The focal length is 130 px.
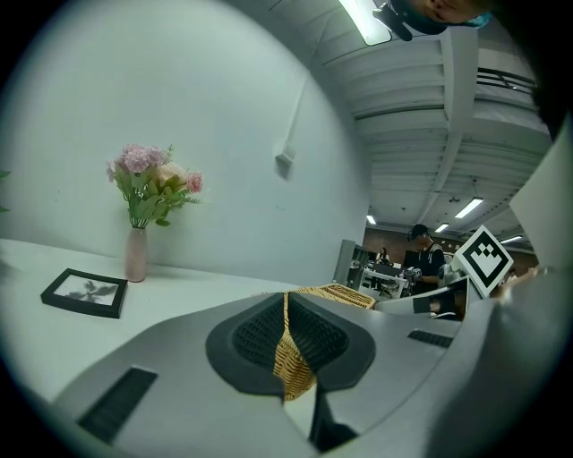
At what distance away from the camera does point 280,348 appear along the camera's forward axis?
12.1 cm

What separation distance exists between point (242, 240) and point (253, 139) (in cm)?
45.4

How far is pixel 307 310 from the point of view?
0.266 feet

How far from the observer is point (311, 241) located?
0.954m

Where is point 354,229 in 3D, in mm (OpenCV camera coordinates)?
(910, 18, 1702)

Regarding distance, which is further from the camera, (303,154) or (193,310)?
(303,154)

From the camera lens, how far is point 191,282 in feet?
1.100

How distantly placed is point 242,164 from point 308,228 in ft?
1.922

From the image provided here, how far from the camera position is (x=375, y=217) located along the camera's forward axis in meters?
5.172

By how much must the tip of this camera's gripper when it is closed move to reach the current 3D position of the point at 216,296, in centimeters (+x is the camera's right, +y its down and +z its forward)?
(-19.4, 13.0, 20.5)

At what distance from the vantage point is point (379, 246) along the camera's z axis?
5.150m

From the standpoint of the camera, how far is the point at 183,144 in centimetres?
34.4

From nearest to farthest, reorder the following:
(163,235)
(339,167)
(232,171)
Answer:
(163,235) → (232,171) → (339,167)

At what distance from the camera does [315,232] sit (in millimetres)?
984

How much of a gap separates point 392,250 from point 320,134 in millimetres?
5961

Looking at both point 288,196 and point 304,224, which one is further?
point 304,224

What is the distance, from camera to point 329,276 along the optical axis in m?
1.314

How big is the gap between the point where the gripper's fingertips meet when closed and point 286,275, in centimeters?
74.3

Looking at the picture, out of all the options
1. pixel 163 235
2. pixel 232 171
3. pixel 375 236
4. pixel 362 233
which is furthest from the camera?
pixel 375 236

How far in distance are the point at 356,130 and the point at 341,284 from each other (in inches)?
80.07

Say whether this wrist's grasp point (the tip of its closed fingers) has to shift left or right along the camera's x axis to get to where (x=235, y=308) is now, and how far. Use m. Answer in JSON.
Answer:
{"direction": "left", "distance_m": 0.041}

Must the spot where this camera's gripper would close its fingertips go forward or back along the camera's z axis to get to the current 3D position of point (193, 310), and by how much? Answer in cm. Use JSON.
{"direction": "forward", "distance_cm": 11.8}

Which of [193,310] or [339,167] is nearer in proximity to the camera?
[193,310]

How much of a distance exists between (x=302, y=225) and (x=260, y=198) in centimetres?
35.2

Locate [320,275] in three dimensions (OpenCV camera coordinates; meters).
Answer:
(0.312, 0.431, 1.156)

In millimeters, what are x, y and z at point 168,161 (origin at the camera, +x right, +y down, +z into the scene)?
(-333, -190, 289)

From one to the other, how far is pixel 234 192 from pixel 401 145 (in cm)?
269.7
